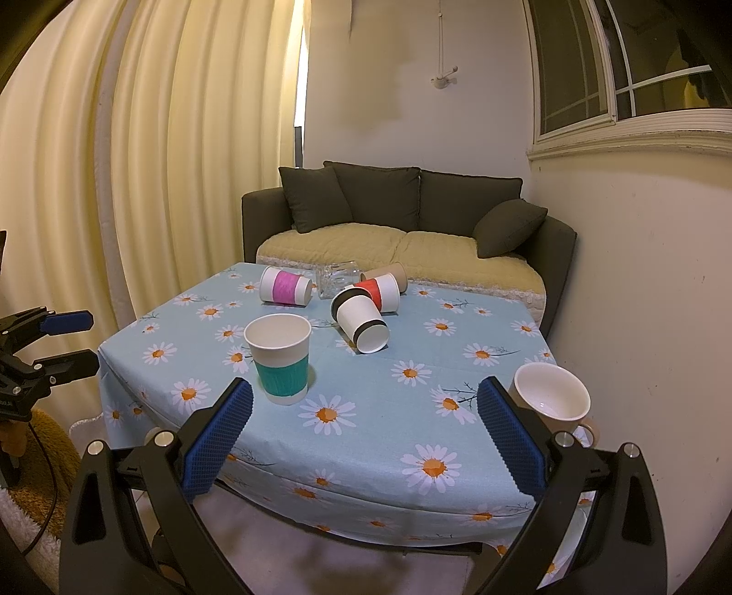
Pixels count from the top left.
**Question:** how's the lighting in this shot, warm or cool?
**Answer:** Warm, yellowish indoor light

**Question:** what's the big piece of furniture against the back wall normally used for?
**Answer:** Sitting or lounging

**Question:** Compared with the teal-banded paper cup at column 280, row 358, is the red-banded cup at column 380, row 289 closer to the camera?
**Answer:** no

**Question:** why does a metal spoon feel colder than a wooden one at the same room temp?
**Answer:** Metal conducts heat away from your hand faster than wood does.

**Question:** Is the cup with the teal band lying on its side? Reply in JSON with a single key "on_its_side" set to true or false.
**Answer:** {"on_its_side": false}

